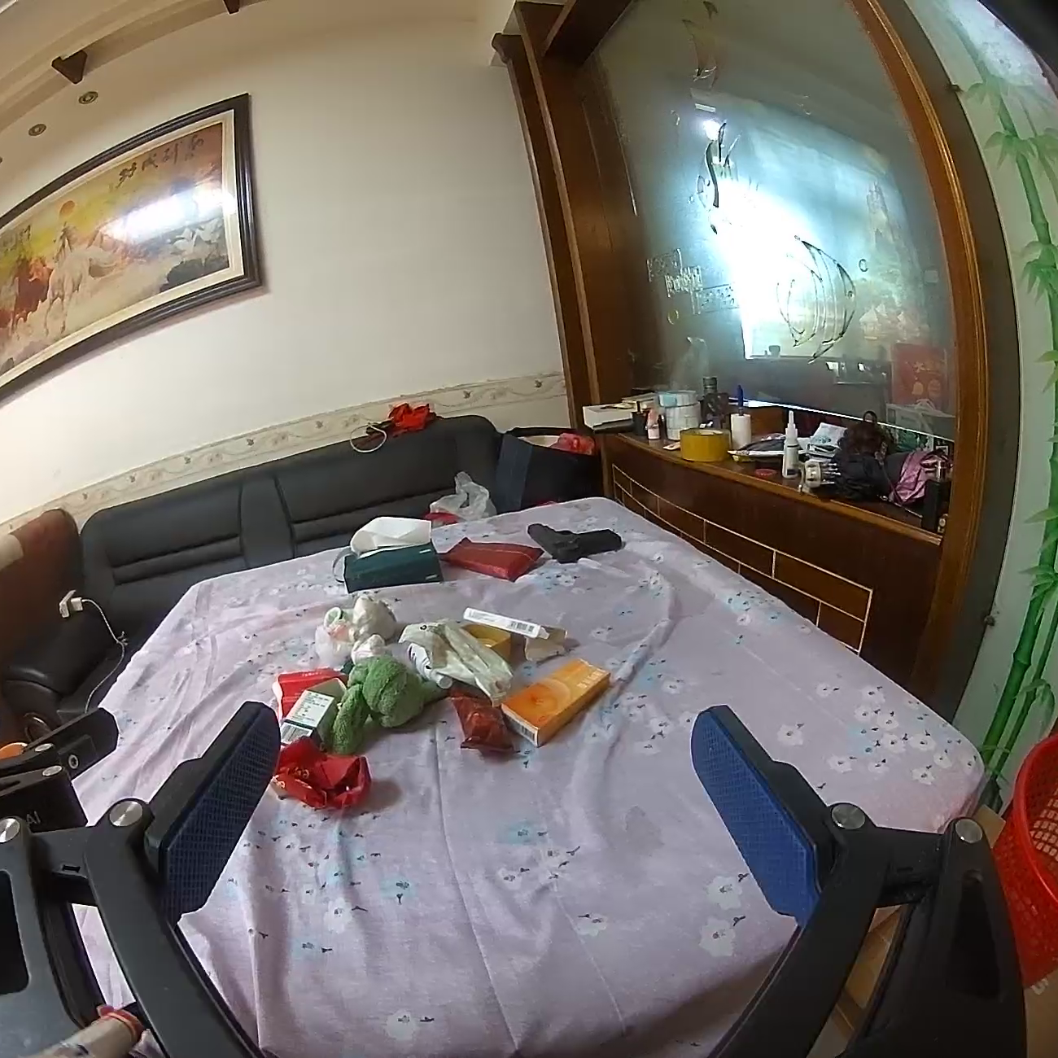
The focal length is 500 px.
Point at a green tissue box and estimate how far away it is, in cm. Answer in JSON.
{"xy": [388, 567], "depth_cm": 73.1}
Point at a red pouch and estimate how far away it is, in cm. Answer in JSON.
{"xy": [325, 780], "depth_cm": 36.4}
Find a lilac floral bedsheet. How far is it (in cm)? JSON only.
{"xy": [560, 898], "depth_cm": 26.5}
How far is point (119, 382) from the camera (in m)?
1.61
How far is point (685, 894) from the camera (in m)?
0.24
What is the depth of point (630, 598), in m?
0.63
